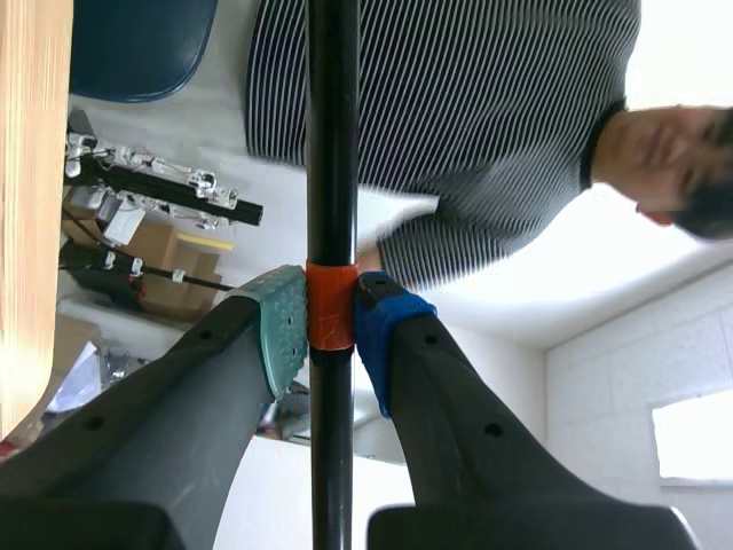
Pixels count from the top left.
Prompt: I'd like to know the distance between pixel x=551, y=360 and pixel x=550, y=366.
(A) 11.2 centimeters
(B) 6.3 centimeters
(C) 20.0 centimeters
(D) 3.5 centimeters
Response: (D) 3.5 centimeters

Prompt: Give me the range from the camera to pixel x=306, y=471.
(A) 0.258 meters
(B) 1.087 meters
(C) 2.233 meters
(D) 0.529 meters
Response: (C) 2.233 meters

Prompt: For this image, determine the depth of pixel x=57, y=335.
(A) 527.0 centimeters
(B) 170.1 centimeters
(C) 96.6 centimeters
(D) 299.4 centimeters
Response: (B) 170.1 centimeters

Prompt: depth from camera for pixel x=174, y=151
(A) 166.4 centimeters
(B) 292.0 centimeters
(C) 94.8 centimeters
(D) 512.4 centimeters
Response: (A) 166.4 centimeters

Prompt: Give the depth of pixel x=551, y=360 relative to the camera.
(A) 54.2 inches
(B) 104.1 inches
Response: (B) 104.1 inches

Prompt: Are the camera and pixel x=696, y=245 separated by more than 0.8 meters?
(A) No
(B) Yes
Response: (B) Yes

